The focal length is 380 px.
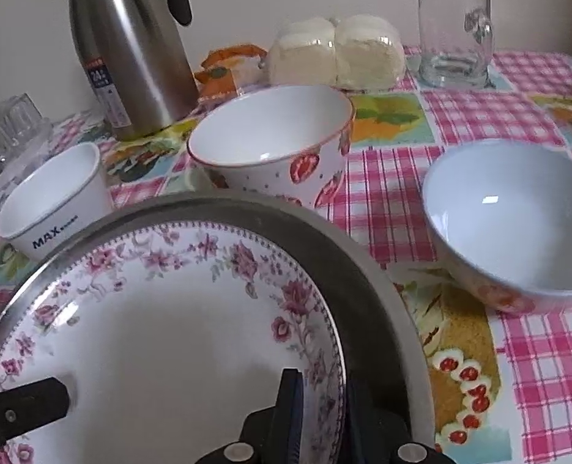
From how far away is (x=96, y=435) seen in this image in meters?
0.15

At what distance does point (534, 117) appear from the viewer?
297 millimetres

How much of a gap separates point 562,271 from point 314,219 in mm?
137

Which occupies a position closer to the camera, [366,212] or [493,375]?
[493,375]

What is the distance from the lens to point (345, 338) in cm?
12.3

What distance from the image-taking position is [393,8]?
470 mm

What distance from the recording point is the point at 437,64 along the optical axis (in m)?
0.36

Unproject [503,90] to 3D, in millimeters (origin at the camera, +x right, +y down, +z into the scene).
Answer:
(236, -167, 349)

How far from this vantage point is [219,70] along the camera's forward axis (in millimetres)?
408

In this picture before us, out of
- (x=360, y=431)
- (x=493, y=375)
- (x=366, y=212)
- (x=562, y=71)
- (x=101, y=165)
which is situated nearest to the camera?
(x=360, y=431)

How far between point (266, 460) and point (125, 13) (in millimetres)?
435

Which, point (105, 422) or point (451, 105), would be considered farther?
point (451, 105)

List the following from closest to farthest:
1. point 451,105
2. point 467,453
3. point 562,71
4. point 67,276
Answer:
point 467,453, point 67,276, point 451,105, point 562,71

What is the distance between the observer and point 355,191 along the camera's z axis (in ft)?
0.87

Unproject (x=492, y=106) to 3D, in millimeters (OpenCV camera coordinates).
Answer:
(202, -133, 322)

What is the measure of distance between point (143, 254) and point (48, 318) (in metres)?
0.07

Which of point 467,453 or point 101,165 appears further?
point 101,165

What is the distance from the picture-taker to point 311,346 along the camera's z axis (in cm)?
13.4

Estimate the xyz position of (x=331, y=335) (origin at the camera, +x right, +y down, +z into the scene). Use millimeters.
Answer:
(16, 35, 124)

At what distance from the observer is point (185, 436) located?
0.14 metres

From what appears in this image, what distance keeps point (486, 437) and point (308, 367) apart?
88mm

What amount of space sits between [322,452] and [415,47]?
1.780 ft

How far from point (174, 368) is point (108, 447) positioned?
54 mm
